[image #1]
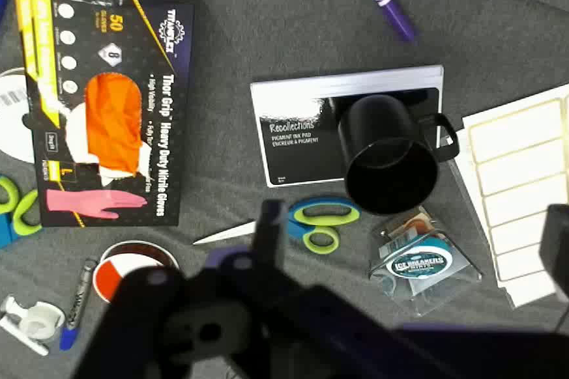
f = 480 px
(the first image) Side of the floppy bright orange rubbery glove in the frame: left.
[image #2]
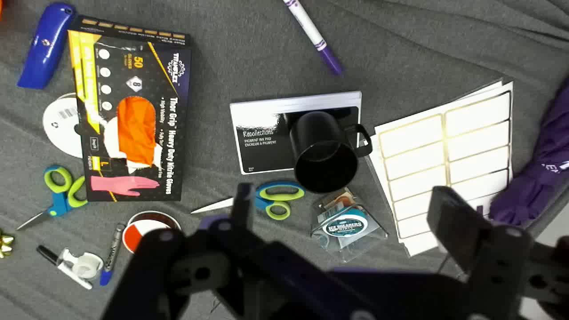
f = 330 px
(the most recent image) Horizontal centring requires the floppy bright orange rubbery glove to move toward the right.
